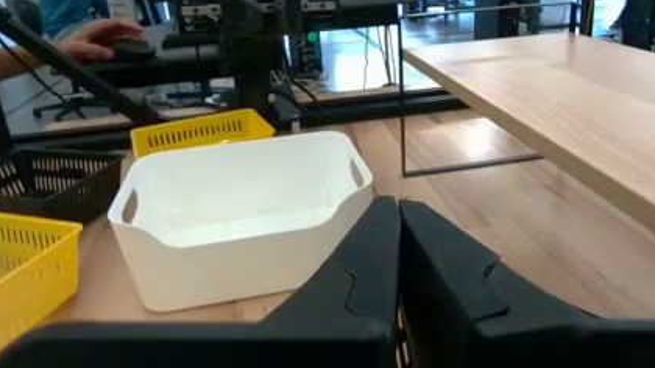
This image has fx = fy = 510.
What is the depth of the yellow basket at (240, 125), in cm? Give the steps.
Physical span ≈ 17.1 cm
Edge pixels: (131, 143), (265, 121)
Span in the image = √((265 - 131)² + (143 - 121)²) = 136 px
Distance = focal length · physical span / span in the image = 510 · 17.1 / 136 = 64.1 cm
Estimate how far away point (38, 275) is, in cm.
37.1
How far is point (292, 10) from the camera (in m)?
0.572
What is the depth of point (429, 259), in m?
0.078
